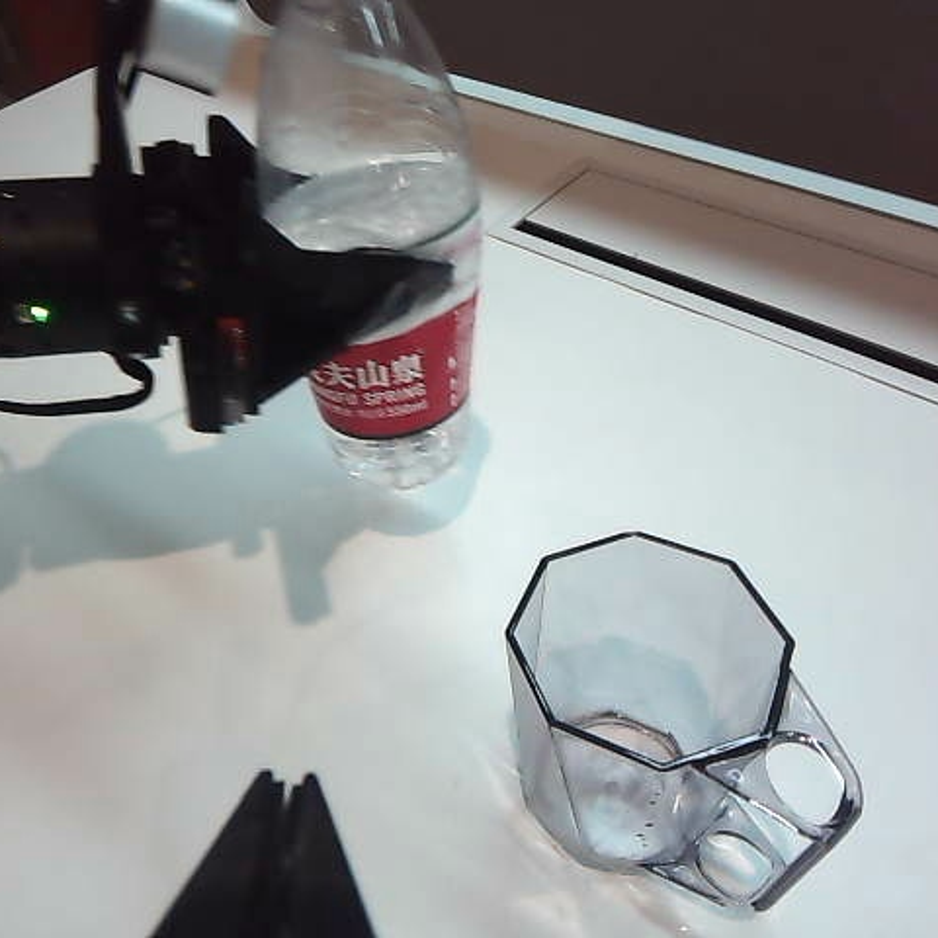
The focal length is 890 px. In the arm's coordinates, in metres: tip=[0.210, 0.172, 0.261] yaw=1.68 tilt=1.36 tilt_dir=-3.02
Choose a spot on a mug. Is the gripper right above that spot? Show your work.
Mug: at (659, 704)
Where the gripper would land: below the image
Gap right in the image ≈ 0.103 m
Gap up in the image ≈ 0.147 m
Image right, in the arm's axes = (cos(yaw), sin(yaw)) = (cos(1.68), sin(1.68)) = (-0.109, 0.994)
Image up, in the arm's axes = (-sin(yaw), cos(yaw)) = (-0.994, -0.109)
Move = gap right * image right + gap up * image up = 0.103 * (-0.109, 0.994) + 0.147 * (-0.994, -0.109) = (-0.157, 0.086) m
Target = tip + move = (0.210, 0.172) + (-0.157, 0.086) = (0.053, 0.258) m
Length of the move = sqrt((-0.157)^2 + 0.086^2) = 0.179 m
Lined up (within 0.02 m)? 0.179 >= 0.02, so no
